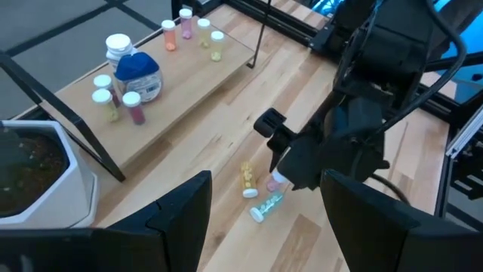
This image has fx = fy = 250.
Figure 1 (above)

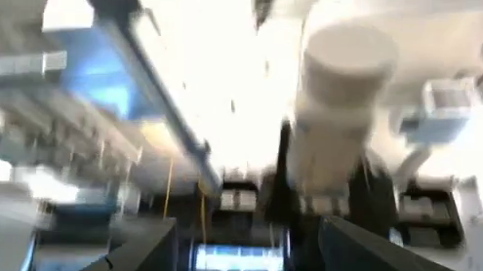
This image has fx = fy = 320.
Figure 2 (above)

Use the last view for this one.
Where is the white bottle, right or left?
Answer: right
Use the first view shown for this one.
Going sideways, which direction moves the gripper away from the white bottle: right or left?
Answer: right
